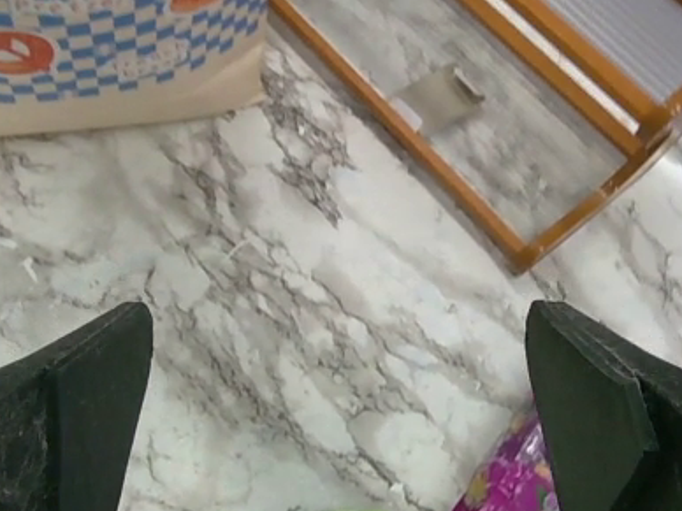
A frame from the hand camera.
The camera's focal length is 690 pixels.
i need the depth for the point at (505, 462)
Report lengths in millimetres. 396 mm
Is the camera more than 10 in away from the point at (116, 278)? Yep
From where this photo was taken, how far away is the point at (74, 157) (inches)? 19.7 in
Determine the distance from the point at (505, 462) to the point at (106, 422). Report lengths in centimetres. 31.8 cm
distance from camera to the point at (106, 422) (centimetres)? 12.3 cm
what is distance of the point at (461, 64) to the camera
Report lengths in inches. 24.4 in
